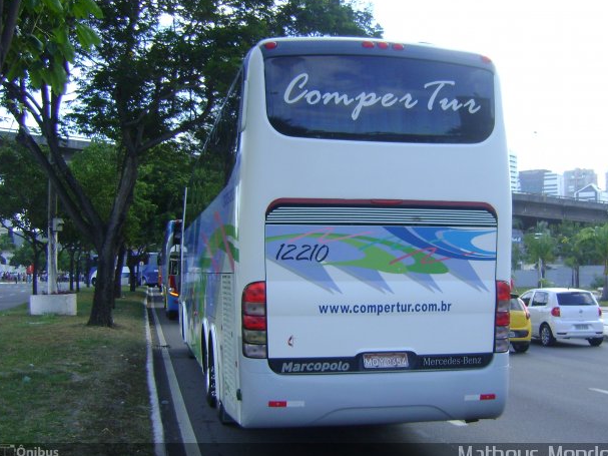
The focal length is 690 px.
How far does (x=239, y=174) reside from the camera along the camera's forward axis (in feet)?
21.7

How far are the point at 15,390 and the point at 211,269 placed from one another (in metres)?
3.48

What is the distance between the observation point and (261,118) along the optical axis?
6.50 m

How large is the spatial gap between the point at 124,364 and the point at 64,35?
7.91 metres

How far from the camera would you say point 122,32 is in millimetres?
17326

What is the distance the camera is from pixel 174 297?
27067 millimetres

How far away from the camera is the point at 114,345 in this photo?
51.6 feet

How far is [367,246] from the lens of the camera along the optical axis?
6.60m

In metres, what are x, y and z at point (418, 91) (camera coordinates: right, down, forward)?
(1.13, -1.35, 6.84)

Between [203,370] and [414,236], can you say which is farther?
[203,370]

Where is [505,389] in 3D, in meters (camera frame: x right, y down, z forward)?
(2.01, 1.61, 6.87)

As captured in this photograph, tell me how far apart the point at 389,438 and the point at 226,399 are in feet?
7.13

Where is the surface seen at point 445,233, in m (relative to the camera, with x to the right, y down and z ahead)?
(1.40, 0.05, 6.82)

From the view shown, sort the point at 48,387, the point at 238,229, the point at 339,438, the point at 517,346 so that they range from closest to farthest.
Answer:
the point at 238,229, the point at 339,438, the point at 48,387, the point at 517,346

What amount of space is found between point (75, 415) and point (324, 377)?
379 cm

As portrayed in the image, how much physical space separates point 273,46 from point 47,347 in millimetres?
10504

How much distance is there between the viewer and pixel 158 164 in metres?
34.5

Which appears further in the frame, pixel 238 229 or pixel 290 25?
pixel 290 25

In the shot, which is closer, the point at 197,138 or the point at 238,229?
the point at 238,229

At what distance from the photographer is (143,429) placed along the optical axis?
8.28 m

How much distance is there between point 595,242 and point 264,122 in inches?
1504

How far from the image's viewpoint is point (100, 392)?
400 inches

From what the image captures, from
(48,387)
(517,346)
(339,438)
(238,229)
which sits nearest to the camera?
(238,229)
